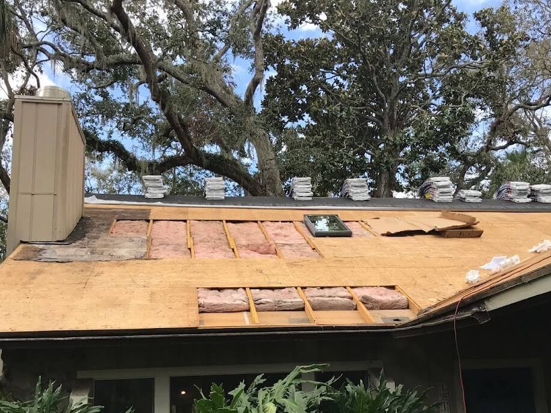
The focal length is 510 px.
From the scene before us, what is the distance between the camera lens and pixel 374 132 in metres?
19.1

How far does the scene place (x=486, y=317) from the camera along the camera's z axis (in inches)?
122

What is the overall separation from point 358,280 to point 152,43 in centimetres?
1077

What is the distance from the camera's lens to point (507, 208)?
361 inches

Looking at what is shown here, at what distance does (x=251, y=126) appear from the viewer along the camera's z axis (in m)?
15.0

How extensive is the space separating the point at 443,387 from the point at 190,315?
7.72 ft

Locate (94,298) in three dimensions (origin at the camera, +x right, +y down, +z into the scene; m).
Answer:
(-1.47, 0.75, 4.16)

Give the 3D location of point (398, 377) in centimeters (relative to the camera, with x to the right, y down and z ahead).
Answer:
(107, 148, 441)

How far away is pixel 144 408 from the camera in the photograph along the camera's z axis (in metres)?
4.18

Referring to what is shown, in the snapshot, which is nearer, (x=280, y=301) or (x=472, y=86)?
(x=280, y=301)

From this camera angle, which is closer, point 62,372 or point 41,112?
point 62,372

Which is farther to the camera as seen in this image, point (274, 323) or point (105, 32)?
point (105, 32)

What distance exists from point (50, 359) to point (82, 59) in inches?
471

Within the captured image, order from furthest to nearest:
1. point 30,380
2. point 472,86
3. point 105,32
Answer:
point 472,86, point 105,32, point 30,380

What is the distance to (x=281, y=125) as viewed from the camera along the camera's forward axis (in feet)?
59.0

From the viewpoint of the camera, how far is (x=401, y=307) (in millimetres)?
4482

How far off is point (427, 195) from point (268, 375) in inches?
265

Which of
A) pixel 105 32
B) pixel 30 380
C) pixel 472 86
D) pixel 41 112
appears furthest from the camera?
pixel 472 86

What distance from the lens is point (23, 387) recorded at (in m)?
3.97

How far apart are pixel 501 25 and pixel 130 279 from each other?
18.1 meters

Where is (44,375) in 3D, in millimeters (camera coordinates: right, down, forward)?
(-1791, 1314, 3990)

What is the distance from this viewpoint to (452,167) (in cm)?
2005

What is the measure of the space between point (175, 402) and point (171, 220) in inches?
129
